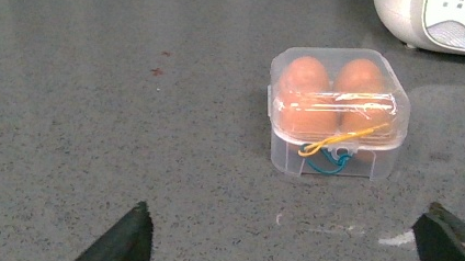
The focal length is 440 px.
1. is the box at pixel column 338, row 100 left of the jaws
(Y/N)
N
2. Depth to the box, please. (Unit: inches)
12.1
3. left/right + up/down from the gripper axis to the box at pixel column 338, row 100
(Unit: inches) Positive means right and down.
[2.3, 2.7]
